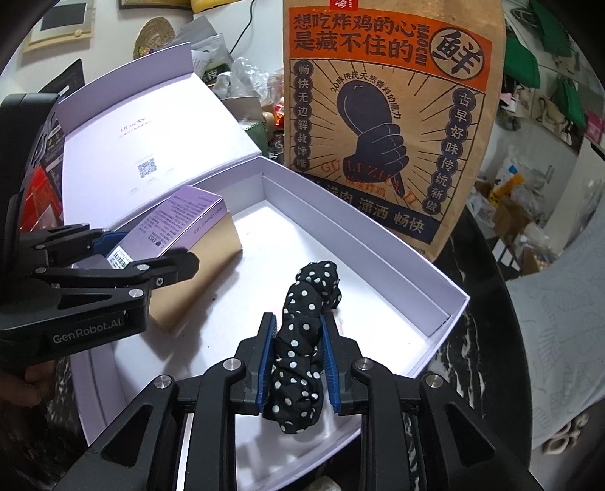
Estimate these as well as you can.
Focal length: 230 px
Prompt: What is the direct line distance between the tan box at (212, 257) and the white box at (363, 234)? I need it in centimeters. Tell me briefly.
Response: About 11.5cm apart.

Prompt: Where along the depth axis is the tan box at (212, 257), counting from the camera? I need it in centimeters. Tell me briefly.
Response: Close to 17.3cm.

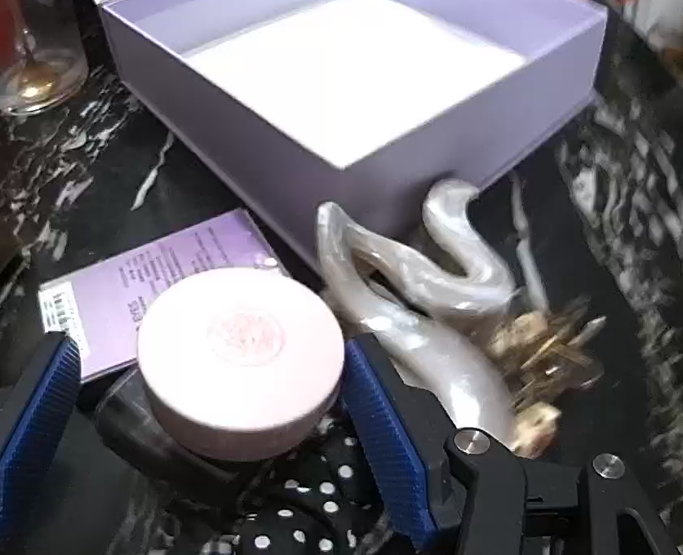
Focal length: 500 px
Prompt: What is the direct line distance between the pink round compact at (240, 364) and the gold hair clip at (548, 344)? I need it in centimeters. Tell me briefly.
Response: About 9.2cm apart.

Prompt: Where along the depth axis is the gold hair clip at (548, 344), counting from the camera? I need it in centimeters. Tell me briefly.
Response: Close to 14.4cm.

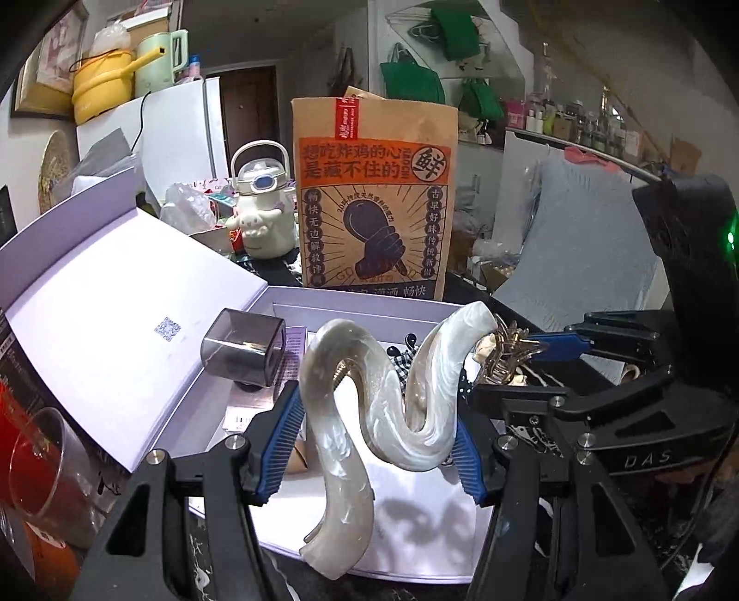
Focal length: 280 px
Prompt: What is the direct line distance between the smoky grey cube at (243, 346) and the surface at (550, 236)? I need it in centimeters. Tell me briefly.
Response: About 79.7cm apart.

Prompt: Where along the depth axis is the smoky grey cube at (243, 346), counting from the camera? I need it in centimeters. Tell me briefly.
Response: Close to 14.9cm.

